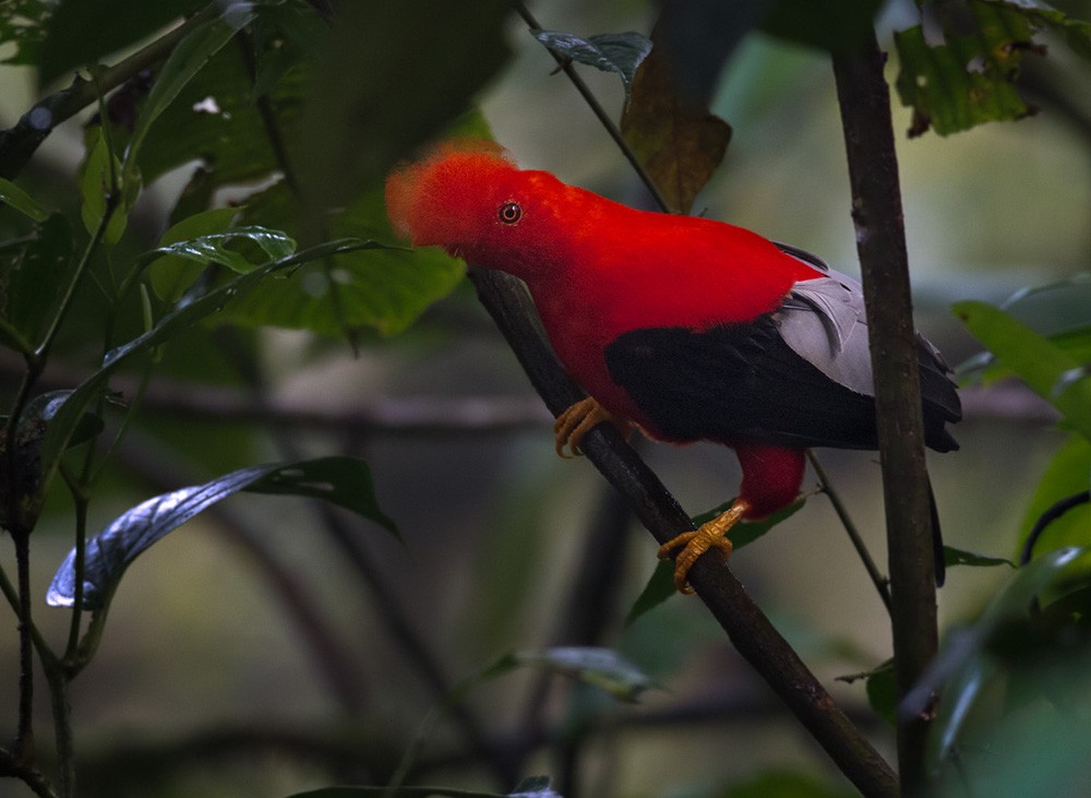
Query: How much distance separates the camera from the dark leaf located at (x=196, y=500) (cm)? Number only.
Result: 71.9
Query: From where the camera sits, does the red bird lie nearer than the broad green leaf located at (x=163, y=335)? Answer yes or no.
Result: no
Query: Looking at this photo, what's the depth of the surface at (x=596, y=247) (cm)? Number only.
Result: 82.3
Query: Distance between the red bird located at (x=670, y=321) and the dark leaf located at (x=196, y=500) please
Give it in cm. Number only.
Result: 25.3
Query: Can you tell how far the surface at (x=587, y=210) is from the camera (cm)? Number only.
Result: 83.3
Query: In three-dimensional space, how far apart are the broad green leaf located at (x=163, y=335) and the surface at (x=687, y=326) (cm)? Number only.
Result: 29.7
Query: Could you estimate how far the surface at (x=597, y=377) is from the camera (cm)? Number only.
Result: 82.6
